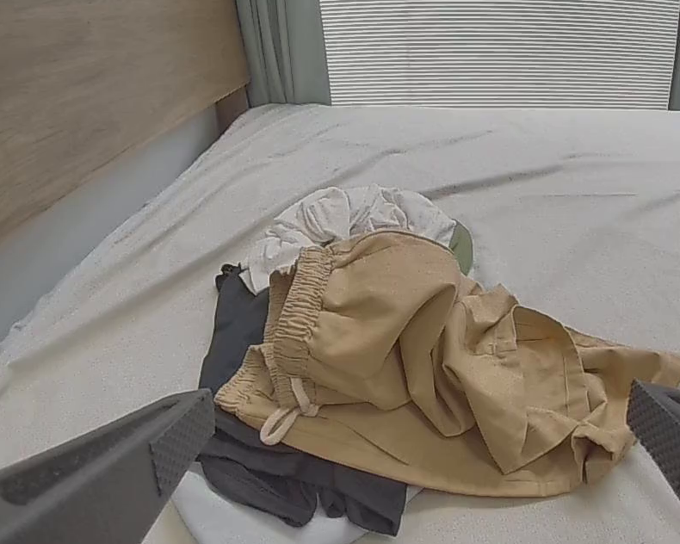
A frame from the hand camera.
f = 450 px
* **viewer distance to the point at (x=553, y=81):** 134.5 cm.
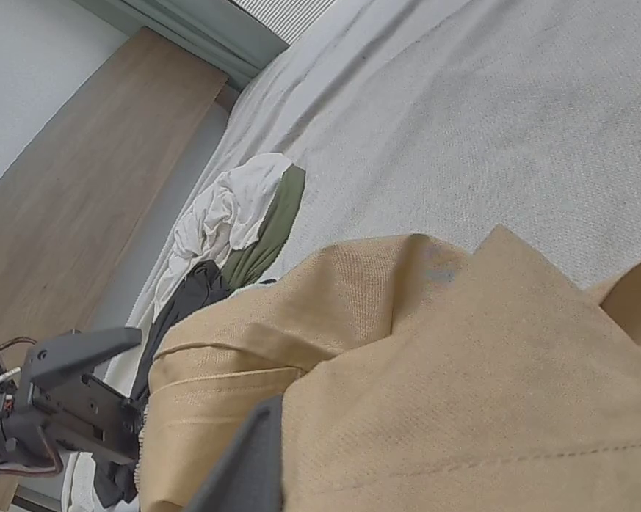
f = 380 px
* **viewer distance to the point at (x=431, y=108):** 35.4 cm.
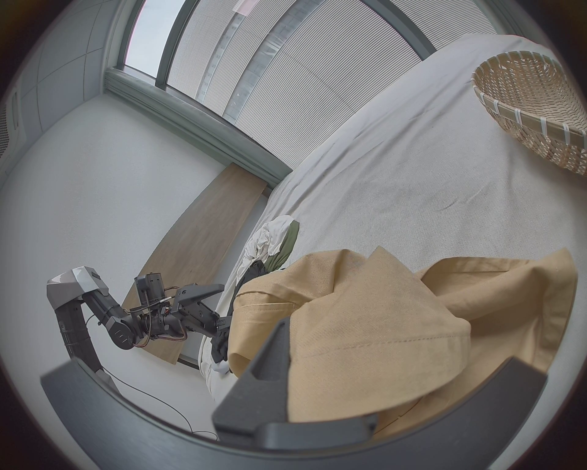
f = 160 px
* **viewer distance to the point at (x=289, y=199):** 79.9 cm.
